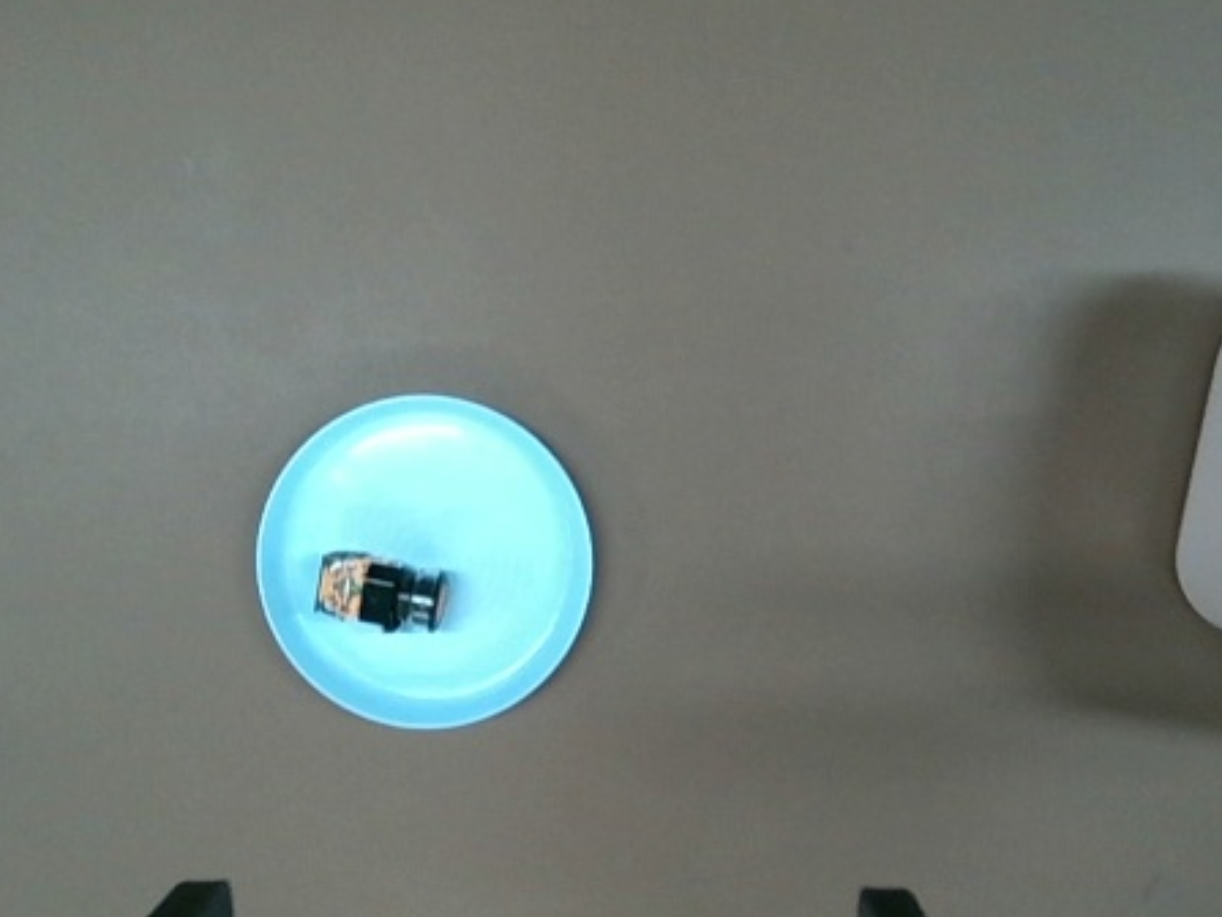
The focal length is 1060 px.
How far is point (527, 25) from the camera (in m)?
0.581
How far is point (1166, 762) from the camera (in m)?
0.628
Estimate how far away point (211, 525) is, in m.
0.603
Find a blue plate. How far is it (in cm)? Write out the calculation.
Location: (429, 481)
Opposite edges: (257, 562), (590, 562)
Span in pixels = 590 - 257 = 333 px
True span ~ 18.6 cm
Depth = focal length * true span / span in pixels = 1060 * 18.6 / 333 = 59.2 cm
